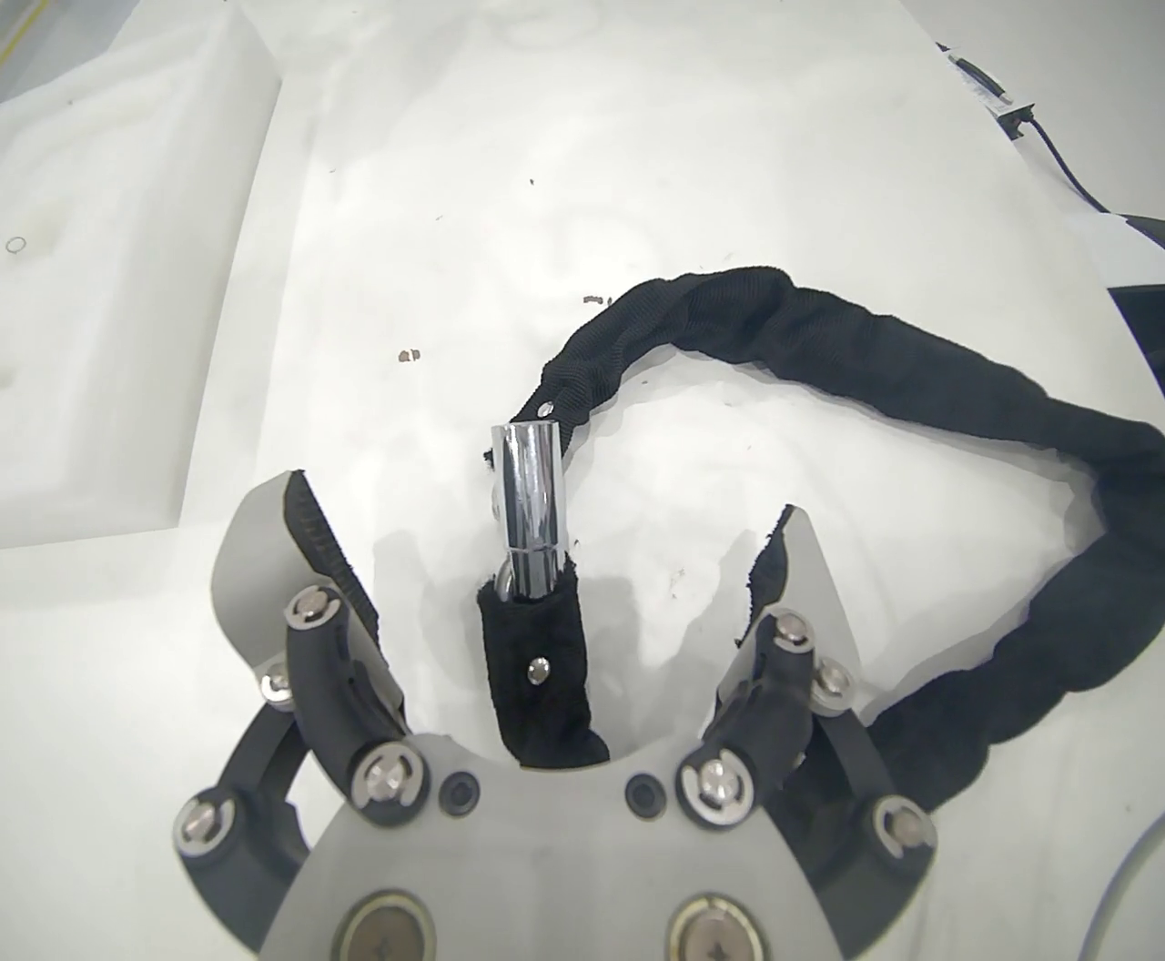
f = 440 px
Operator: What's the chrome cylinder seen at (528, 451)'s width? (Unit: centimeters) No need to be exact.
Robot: 2 cm.
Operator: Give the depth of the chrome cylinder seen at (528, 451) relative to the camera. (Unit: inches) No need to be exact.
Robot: 5 in.
